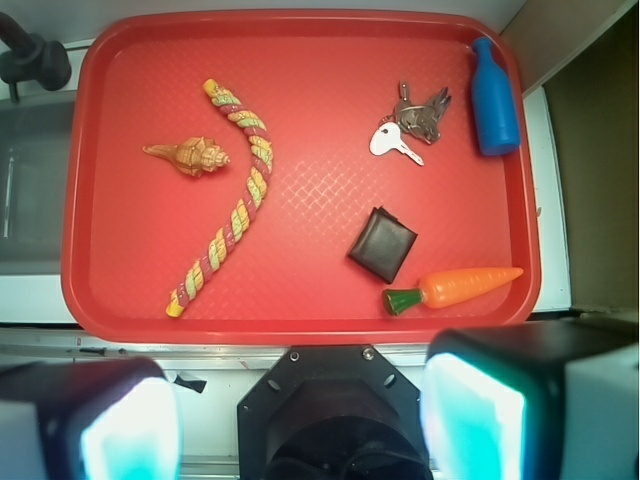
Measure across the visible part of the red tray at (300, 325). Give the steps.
Actual size ≈ 40.5 cm
Edge pixels: (69, 177), (531, 177)
Apparent size = 531 - 69 = 462 px
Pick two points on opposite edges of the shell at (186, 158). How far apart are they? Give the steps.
Actual size ≈ 2.8 cm
Edge pixels: (183, 141), (190, 175)
Apparent size = sqrt((190 - 183)^2 + (175 - 141)^2) = 35 px
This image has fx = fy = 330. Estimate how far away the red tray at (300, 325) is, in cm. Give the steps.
Depth = focal length * actual size / apparent size = 330 * 40.5 / 462 = 28.9 cm
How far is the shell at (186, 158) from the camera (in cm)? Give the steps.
Depth = focal length * actual size / apparent size = 330 * 2.8 / 35 = 26.4 cm
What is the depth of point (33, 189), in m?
0.299
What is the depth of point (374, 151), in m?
0.289
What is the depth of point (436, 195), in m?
0.288
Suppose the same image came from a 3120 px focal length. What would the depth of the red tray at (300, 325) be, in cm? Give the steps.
Depth = focal length * actual size / apparent size = 3120 * 40.5 / 462 = 273.5 cm
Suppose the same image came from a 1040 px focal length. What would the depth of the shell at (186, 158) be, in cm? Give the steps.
Depth = focal length * actual size / apparent size = 1040 * 2.8 / 35 = 83.2 cm
